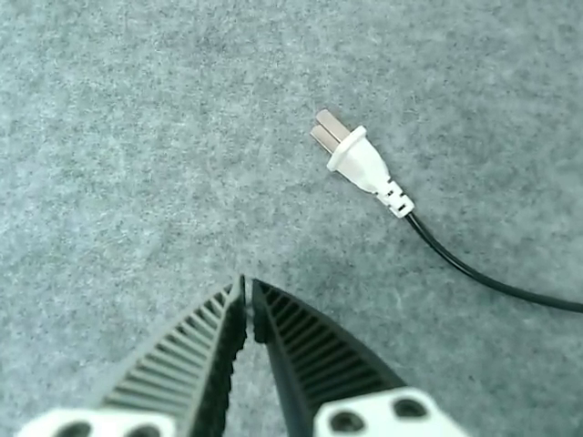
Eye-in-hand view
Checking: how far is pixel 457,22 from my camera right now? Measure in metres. Roughly 0.180 m from the viewpoint.
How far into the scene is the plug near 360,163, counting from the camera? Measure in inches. That's 5.9 in.
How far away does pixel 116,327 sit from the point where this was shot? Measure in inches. 6.2 in from the camera.
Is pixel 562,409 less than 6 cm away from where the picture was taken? nope
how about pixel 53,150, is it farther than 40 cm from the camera nope
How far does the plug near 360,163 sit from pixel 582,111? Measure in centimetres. Straight line: 9.7 cm.
